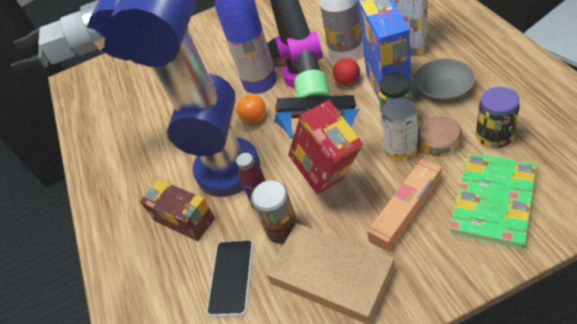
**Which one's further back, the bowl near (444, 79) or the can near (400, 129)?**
The bowl.

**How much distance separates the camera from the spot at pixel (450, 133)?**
1020 millimeters.

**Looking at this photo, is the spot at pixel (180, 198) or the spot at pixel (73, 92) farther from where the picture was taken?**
The spot at pixel (73, 92).

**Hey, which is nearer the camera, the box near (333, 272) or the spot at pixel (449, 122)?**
The box near (333, 272).

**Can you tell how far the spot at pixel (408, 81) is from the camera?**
1010 millimeters.

